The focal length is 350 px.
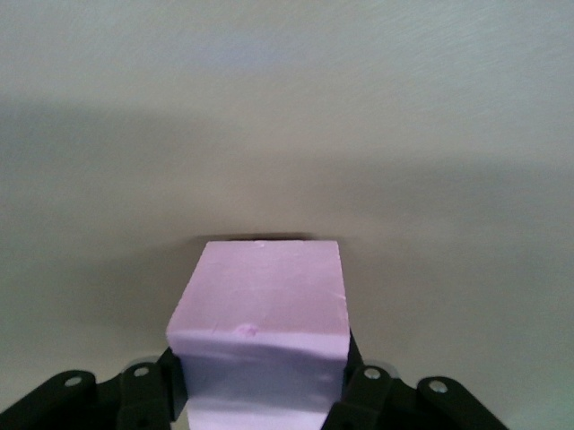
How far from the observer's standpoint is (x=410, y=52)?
15.0cm

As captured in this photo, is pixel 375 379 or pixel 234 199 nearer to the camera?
pixel 375 379

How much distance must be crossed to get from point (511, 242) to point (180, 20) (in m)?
0.196

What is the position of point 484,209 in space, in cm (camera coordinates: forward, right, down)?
(18.0, 10.2, -0.5)

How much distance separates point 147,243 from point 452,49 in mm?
170

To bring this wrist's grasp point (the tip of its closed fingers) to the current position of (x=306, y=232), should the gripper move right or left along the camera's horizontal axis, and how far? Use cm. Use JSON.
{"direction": "right", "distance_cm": 1.9}

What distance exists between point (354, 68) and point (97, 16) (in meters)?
0.108

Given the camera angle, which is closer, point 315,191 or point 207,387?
point 207,387

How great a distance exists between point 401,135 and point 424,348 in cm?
13.3

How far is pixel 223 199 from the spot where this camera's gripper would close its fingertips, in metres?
0.076

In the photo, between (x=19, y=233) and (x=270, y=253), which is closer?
(x=270, y=253)

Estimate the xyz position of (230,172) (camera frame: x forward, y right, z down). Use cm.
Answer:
(16.6, -2.8, -2.2)

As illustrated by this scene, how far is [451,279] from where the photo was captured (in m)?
0.196

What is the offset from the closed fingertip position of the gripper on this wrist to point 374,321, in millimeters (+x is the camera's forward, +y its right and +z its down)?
(40, 60, -2)

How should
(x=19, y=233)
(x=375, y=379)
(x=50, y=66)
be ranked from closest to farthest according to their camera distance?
(x=375, y=379) → (x=50, y=66) → (x=19, y=233)

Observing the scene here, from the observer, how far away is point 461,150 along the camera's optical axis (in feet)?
0.550

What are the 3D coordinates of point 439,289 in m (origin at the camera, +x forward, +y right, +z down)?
(0.198, 0.085, 0.041)

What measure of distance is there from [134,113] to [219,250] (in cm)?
7.2

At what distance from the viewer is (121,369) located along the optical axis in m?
0.209

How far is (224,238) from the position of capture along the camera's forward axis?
0.588 feet

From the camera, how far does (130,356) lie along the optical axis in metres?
0.205

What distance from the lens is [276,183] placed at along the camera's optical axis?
0.555 ft

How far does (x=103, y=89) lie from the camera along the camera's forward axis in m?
0.150

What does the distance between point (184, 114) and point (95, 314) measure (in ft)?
0.407

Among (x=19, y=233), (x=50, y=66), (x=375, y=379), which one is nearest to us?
(x=375, y=379)

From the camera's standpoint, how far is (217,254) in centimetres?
15.3

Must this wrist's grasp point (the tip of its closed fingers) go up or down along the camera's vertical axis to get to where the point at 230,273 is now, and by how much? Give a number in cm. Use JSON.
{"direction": "up", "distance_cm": 4.0}
